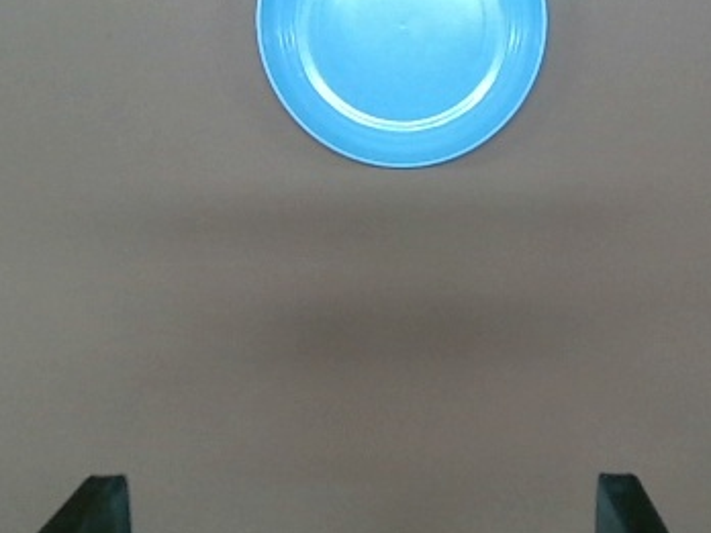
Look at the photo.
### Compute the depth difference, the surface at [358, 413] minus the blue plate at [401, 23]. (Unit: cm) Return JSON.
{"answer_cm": 8}

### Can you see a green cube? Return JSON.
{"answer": false}

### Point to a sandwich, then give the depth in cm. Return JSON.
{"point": null, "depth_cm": null}

